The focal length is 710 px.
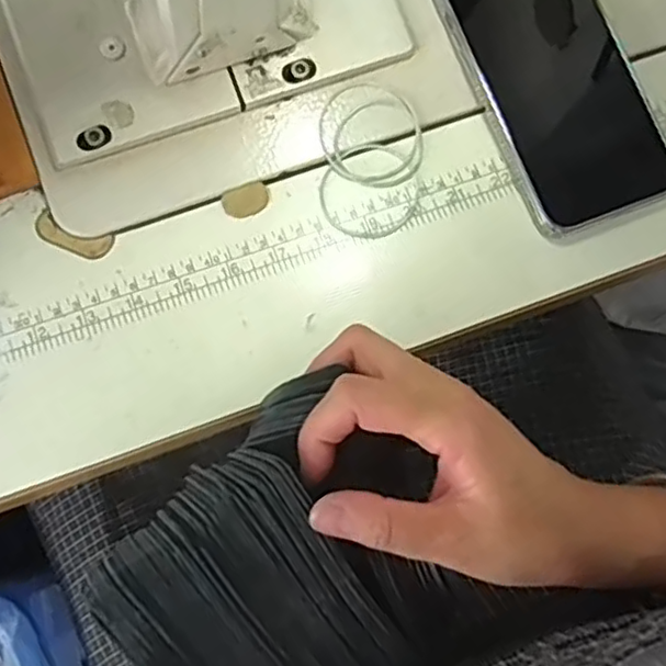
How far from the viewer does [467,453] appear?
0.274m

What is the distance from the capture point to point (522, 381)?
21.78 inches

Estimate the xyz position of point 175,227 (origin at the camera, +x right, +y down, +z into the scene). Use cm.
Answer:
(-8.3, -5.5, 36.2)

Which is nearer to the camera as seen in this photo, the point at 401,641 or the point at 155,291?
the point at 401,641

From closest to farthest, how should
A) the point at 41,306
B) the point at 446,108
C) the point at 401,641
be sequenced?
1. the point at 401,641
2. the point at 41,306
3. the point at 446,108

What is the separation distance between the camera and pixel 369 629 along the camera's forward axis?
0.289 meters

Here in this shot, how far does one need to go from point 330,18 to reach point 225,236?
0.131 meters

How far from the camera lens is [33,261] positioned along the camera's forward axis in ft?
1.163

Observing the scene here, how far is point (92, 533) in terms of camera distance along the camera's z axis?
508mm

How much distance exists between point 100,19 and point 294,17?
0.102 m

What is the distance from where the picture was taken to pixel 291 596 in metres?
0.278

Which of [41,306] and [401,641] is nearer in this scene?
[401,641]

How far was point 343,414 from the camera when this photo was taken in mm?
275

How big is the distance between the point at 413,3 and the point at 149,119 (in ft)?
0.520

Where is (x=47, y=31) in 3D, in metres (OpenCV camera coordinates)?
(-0.150, -0.159, 0.356)

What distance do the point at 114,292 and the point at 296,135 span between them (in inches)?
4.98

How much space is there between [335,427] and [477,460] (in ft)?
0.180

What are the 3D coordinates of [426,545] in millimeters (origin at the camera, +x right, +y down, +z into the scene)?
(34, 79, 273)

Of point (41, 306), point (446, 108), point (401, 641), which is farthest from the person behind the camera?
point (446, 108)

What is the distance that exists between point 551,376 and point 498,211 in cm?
21.2

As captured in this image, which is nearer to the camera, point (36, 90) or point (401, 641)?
point (401, 641)

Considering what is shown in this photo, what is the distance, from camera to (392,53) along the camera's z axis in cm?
37.8

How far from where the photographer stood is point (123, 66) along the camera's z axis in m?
0.355
